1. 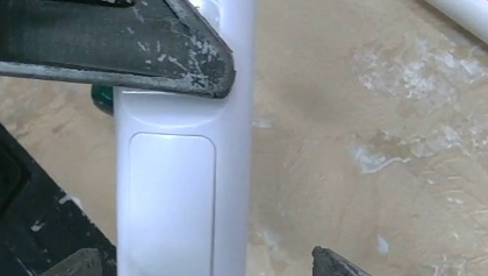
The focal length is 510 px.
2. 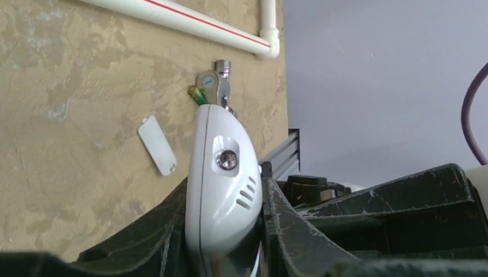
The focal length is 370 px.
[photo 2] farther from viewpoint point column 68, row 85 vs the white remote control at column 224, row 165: Point column 68, row 85
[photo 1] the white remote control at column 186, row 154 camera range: 0.15 m
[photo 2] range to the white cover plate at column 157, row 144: 0.37 m
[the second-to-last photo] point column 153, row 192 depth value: 0.16 m
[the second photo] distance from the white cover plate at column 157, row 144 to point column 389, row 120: 0.55 m
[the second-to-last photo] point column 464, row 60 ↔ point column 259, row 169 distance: 0.12 m
